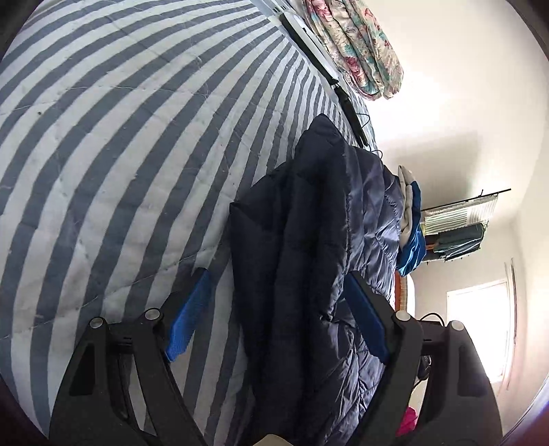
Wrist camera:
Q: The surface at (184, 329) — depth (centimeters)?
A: approx. 7.8 centimeters
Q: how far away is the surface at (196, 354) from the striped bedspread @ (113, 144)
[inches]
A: approx. 5.4 inches
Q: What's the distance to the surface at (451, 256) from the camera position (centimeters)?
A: approx. 179.3 centimeters
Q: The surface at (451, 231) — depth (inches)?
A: approx. 71.5 inches
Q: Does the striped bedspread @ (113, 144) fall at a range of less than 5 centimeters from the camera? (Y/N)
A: N
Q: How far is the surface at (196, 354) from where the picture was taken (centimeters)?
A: approx. 11.0 centimeters
